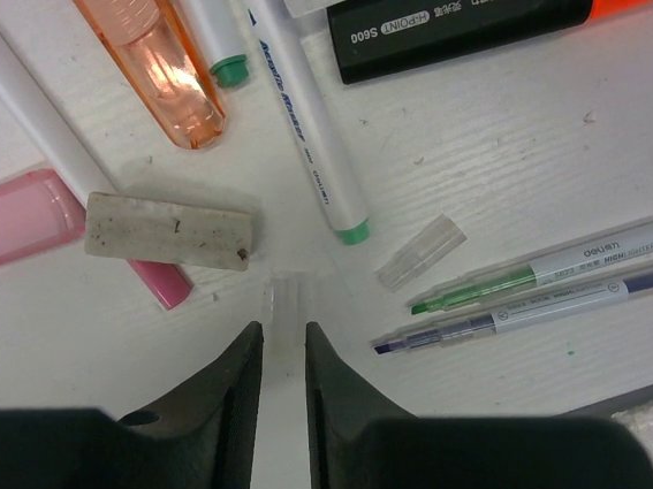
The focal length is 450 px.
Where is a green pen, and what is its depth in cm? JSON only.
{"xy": [526, 276], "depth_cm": 16.2}
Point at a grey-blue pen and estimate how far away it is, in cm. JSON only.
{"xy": [526, 308], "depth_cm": 16.6}
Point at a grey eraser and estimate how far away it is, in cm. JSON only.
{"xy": [167, 230], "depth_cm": 14.8}
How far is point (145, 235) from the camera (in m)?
0.147
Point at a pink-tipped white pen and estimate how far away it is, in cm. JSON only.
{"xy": [20, 98], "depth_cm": 14.6}
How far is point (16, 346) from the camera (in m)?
0.186
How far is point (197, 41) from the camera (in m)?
0.139
